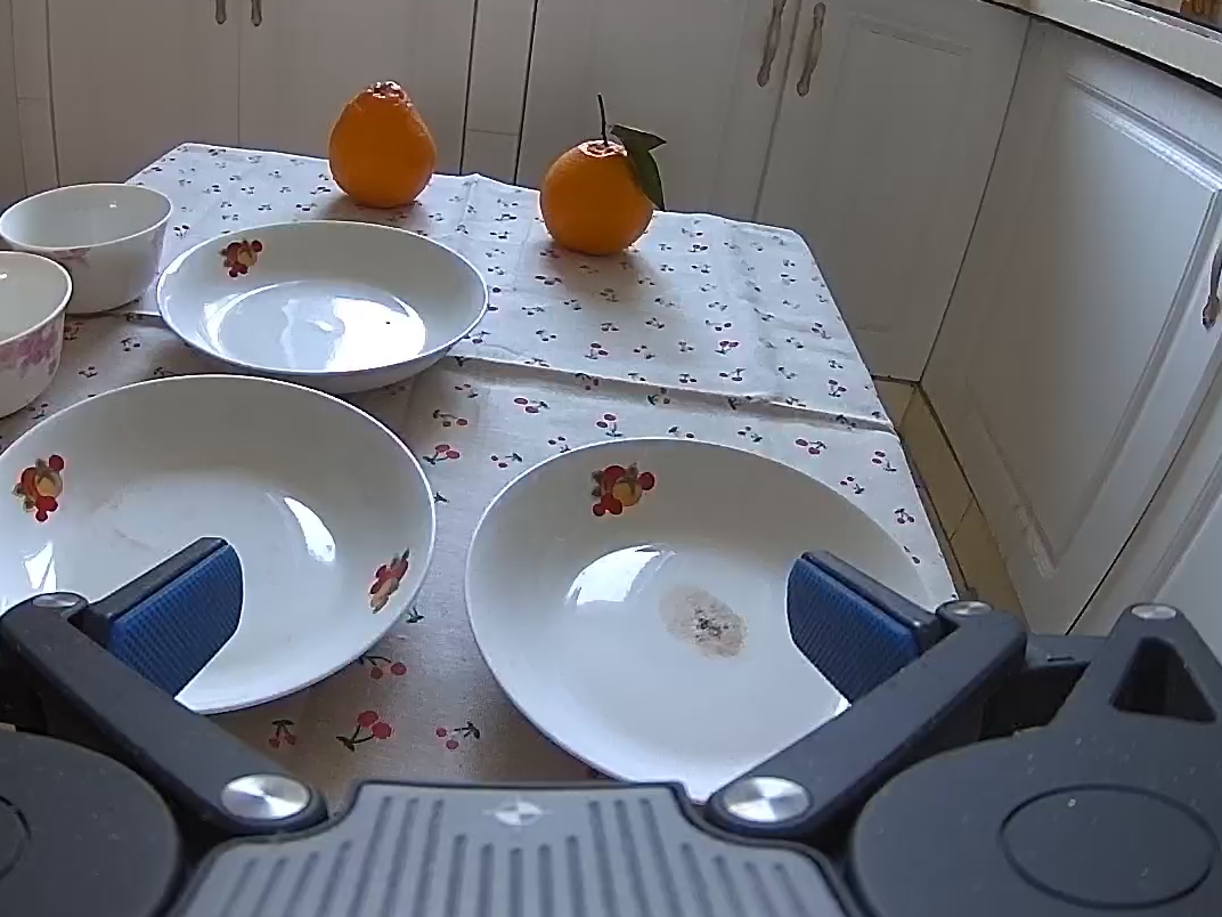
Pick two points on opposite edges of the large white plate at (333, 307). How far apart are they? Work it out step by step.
Real size ≈ 18.0 cm
Opposite edges: (159, 287), (479, 321)
Apparent size = √((479 − 159)² + (321 − 287)²) = 322 px
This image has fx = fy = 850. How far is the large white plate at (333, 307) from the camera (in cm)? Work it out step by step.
Depth = focal length × real size / apparent size = 850 × 18.0 / 322 = 47.5 cm
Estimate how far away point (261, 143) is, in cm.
131.8
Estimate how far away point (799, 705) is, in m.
0.283
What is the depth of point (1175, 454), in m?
0.698
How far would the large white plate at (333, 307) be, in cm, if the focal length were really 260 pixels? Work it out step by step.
Depth = focal length × real size / apparent size = 260 × 18.0 / 322 = 14.5 cm
